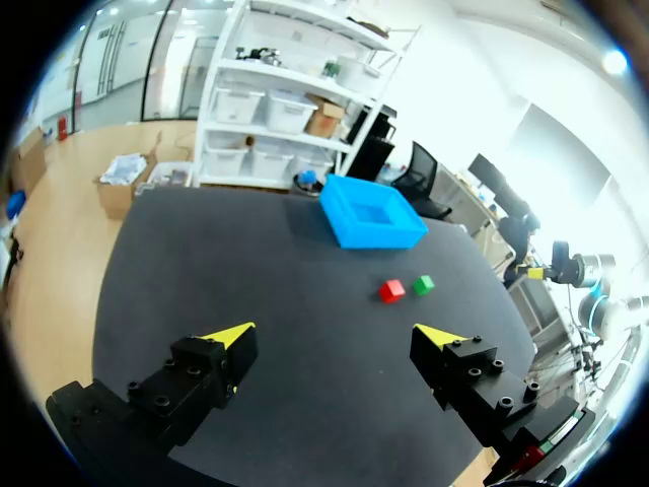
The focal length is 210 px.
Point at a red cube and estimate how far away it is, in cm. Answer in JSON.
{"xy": [390, 291], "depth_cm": 36.2}
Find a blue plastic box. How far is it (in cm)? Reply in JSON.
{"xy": [370, 215], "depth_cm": 55.5}
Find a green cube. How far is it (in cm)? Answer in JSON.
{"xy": [424, 284], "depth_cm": 41.6}
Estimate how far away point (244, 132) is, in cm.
114.2
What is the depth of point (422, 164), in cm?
154.5
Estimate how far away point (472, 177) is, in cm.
270.5
